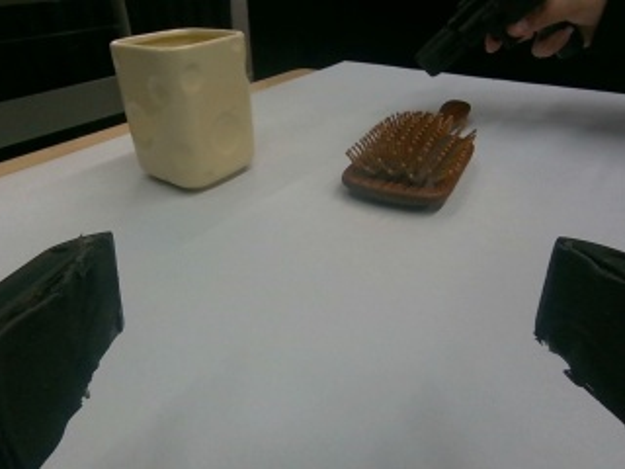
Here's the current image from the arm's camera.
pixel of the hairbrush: x=411, y=157
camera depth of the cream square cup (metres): 0.293
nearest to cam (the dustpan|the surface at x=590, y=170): not in view
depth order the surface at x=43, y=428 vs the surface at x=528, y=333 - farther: surface at x=528, y=333
